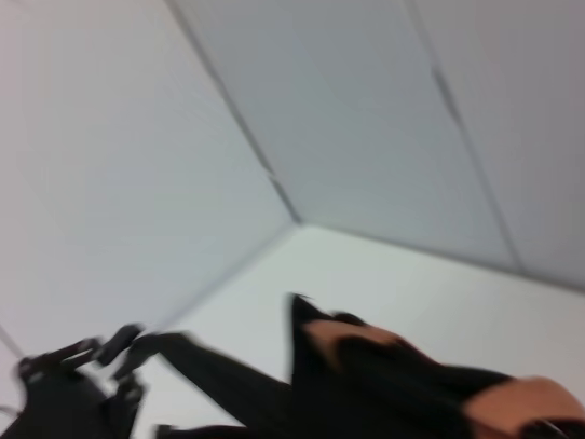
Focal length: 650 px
the surface at <122, 101> distance from lens: 79cm.
Euclidean distance the surface at <182, 164> to the surface at <122, 101>: 11cm.
line length the surface at <123, 146> to the surface at <300, 227>: 28cm.
the surface at <282, 344> or the surface at <205, 313> nearer camera: The surface at <282, 344>.
front-most of the surface at <300, 227>, the surface at <123, 146>: The surface at <123, 146>.
the surface at <182, 164> z distance from camera: 84cm.
the surface at <194, 43> camera depth: 83cm.
